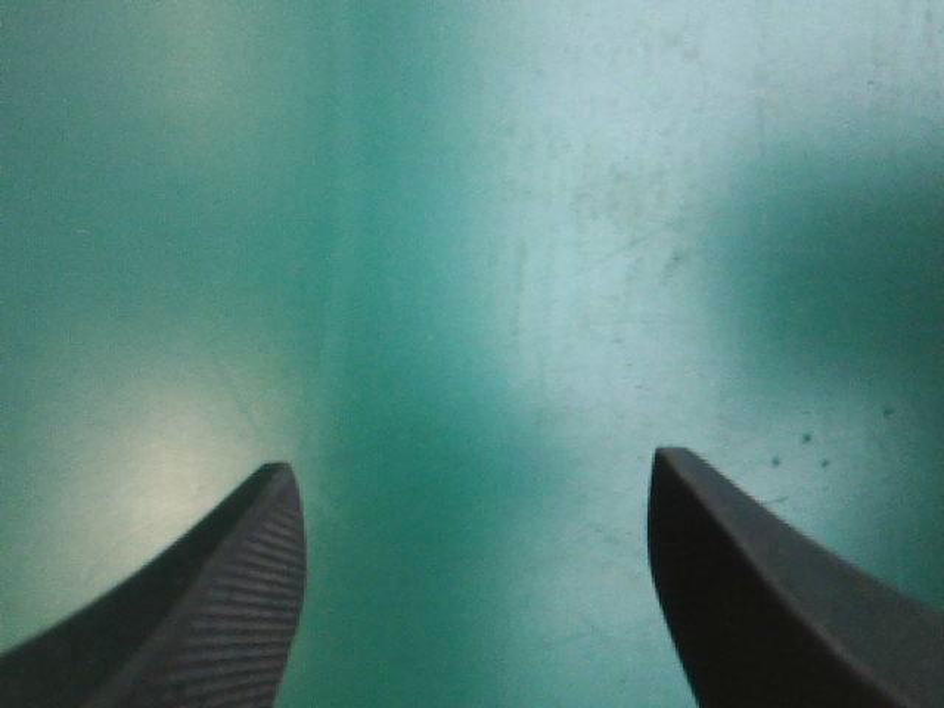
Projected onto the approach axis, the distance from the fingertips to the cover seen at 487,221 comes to 16.5 centimeters.
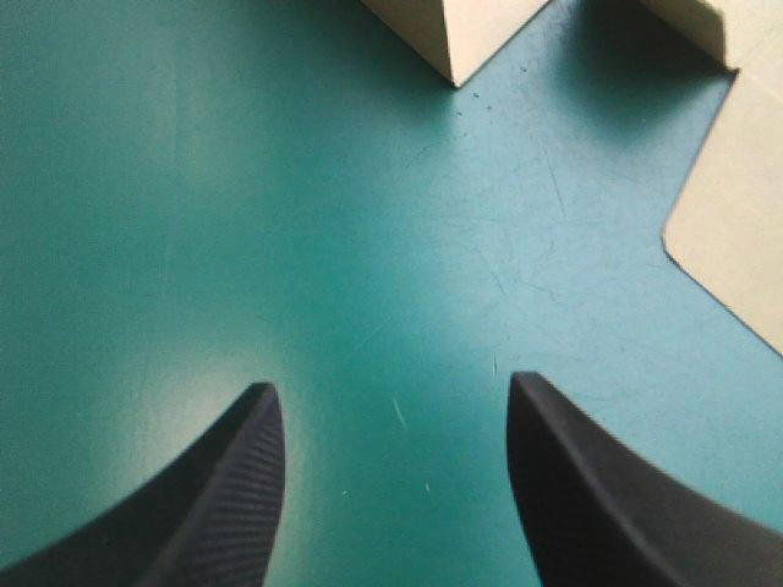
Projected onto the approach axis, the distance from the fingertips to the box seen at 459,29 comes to 21.8 centimeters.
